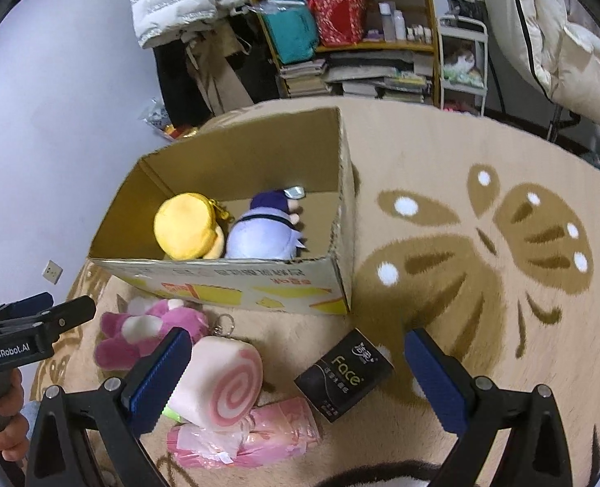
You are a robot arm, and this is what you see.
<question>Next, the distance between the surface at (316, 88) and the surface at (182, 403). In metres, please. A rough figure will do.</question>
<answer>approximately 1.15 metres</answer>
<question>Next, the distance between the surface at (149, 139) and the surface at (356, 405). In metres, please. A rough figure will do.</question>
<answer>approximately 1.36 metres</answer>
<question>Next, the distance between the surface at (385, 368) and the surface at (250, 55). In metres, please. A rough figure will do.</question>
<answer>approximately 1.28 metres</answer>
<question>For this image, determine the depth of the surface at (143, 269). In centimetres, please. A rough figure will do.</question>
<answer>approximately 17 centimetres</answer>
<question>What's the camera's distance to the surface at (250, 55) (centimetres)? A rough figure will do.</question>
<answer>approximately 93 centimetres</answer>
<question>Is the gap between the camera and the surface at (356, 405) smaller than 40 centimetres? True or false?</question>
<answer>true</answer>
